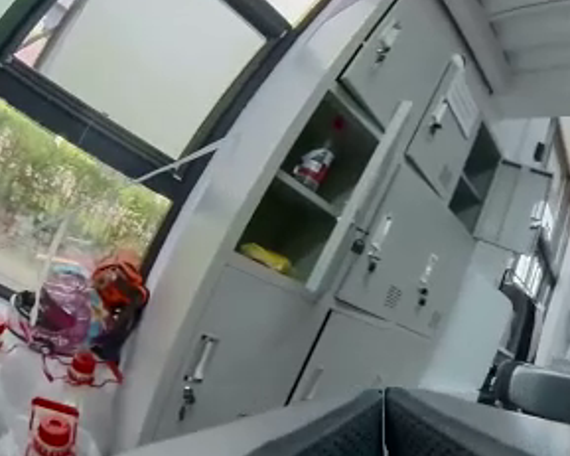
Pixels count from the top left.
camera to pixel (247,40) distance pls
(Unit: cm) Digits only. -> 135.0
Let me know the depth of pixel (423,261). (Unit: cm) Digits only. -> 89.5
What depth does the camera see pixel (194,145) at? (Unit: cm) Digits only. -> 127.5
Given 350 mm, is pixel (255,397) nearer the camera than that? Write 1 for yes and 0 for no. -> 0
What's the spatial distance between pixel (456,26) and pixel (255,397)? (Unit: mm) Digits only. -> 2234
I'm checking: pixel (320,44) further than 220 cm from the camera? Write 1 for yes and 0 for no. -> 0
